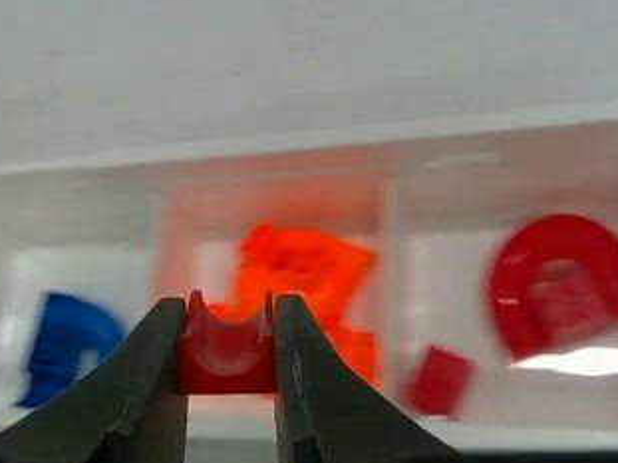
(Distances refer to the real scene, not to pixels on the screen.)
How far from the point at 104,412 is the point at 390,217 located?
0.18 meters

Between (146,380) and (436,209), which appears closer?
(146,380)

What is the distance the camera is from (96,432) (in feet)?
0.28

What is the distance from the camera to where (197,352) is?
0.13 m

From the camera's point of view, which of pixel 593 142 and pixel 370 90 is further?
pixel 370 90

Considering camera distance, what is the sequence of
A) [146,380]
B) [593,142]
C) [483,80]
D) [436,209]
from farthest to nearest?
1. [483,80]
2. [436,209]
3. [593,142]
4. [146,380]

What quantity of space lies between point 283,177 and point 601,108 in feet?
0.34

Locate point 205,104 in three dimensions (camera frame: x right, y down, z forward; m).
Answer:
(-0.047, -0.057, 0.352)

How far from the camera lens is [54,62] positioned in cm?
39.1

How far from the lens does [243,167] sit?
0.884 feet

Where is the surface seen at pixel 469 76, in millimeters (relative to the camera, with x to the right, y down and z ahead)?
(64, -62, 316)

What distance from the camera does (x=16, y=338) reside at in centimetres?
33.7

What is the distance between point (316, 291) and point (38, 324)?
116 mm

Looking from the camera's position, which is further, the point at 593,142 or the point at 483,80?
the point at 483,80

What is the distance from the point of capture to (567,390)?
261 millimetres

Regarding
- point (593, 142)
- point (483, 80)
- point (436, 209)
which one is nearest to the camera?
point (593, 142)

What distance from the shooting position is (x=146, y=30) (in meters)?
0.38

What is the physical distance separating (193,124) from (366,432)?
28.1 centimetres

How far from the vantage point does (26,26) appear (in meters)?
0.41

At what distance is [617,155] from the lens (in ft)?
0.80

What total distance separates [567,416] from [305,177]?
0.379ft

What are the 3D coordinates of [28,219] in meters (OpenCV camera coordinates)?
(-0.120, -0.005, 0.328)

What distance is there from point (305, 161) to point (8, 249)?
6.37 inches
